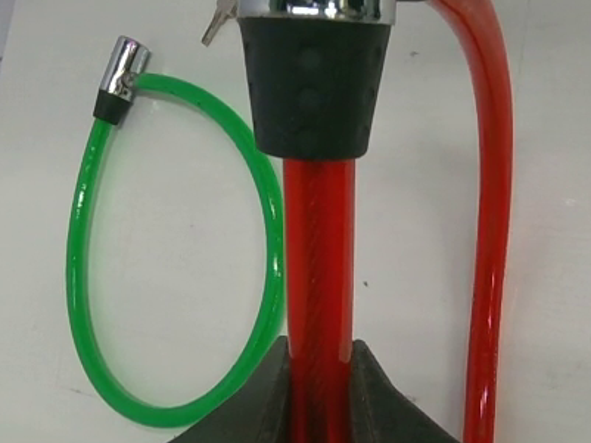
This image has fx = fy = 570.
Query: What's the distance from my viewpoint to the spot at pixel x=292, y=187? Give it in cm.
Result: 9.8cm
Query: What's the distance from my viewpoint to the spot at pixel x=538, y=359? Give it in cm.
Result: 22.8cm
Query: What's the distance from my viewpoint to the spot at pixel x=100, y=234? Give it in cm.
Result: 40.7cm
Query: What's the distance from my viewpoint to the spot at pixel x=537, y=13? Give it in cm.
Result: 26.5cm
